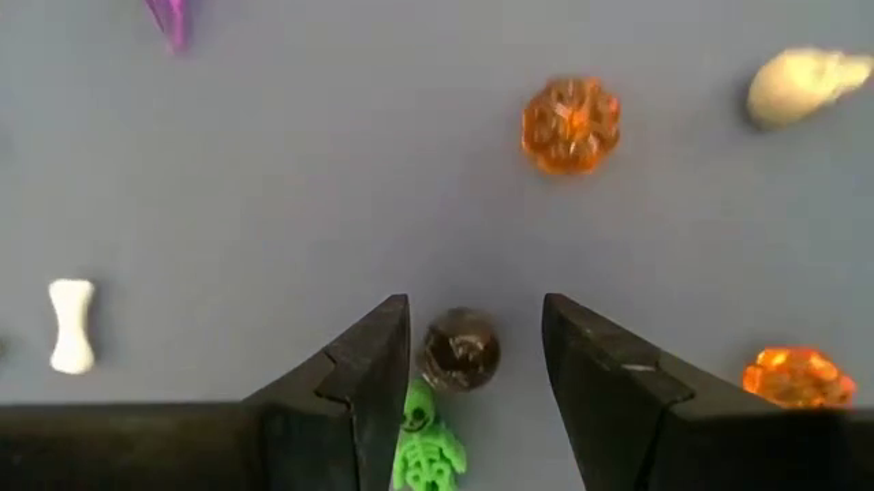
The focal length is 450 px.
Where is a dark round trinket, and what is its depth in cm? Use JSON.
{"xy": [459, 349], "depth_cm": 10.2}
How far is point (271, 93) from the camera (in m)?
0.12
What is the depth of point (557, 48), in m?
0.11
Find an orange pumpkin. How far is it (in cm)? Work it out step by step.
Location: (571, 123)
Endpoints: (522, 125), (619, 125)
Apparent size = 619 - 522 = 97 px
True size ≈ 2.3 cm
Depth = focal length * true size / apparent size = 450 * 2.3 / 97 = 10.7 cm
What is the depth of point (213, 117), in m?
0.12
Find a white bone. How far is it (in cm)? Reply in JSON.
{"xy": [71, 325], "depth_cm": 12.0}
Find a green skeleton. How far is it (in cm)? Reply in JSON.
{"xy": [429, 450], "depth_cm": 11.0}
